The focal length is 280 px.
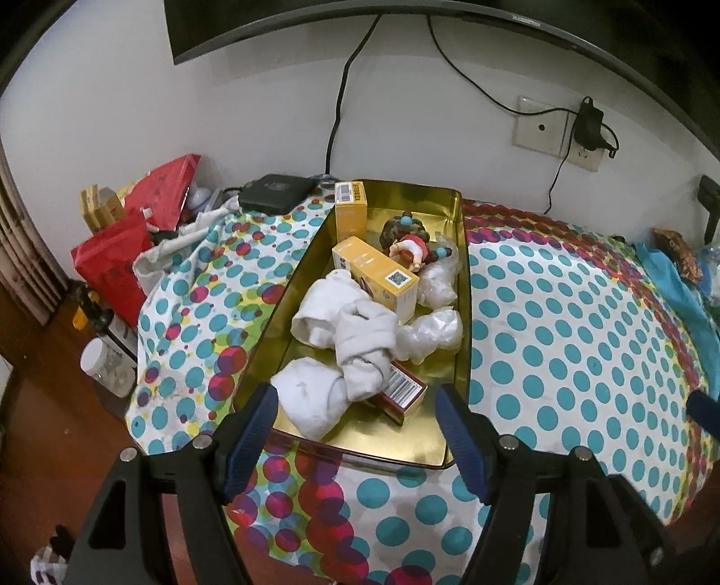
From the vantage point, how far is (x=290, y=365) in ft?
0.66

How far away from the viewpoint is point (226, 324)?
28.1 cm

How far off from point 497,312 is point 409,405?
15.8cm

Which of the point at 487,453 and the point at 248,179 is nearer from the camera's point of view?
the point at 487,453

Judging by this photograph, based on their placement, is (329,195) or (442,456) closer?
(442,456)

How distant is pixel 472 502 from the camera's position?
15.9 cm

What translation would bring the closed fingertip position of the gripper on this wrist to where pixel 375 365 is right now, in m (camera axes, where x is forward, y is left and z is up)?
(0.041, -0.012, 0.001)

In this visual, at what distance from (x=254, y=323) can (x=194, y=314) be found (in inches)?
3.47

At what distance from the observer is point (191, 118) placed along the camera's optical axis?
37.9cm

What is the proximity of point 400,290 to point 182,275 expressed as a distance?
299 millimetres

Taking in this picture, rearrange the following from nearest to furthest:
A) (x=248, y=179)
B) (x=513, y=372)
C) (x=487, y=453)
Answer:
(x=487, y=453) < (x=513, y=372) < (x=248, y=179)

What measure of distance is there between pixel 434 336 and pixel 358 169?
1.156ft

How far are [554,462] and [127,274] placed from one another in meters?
0.50

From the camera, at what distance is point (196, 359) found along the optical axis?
253 mm

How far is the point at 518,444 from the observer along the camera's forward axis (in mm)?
68

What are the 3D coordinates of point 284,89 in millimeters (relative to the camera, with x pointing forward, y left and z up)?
(332, 115, 360)

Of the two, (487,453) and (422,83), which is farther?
(422,83)

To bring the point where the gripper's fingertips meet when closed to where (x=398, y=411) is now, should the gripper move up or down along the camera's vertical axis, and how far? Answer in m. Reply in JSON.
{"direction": "down", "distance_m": 0.035}

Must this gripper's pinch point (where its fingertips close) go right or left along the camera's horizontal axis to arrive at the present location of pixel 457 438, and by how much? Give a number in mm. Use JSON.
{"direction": "right", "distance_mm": 36}

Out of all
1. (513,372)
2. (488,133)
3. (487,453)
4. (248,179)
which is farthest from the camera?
(248,179)

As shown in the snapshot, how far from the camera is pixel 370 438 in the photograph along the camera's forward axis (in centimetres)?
19.9

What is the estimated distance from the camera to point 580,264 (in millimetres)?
309

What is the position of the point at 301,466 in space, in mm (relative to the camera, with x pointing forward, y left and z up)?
(188, 42, -121)

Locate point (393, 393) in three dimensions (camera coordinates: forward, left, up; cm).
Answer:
(18.7, -2.7, -5.8)

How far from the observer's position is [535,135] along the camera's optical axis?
11.46 inches

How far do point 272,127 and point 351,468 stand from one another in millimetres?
508

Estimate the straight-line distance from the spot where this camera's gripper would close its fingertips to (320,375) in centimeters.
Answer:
6.0
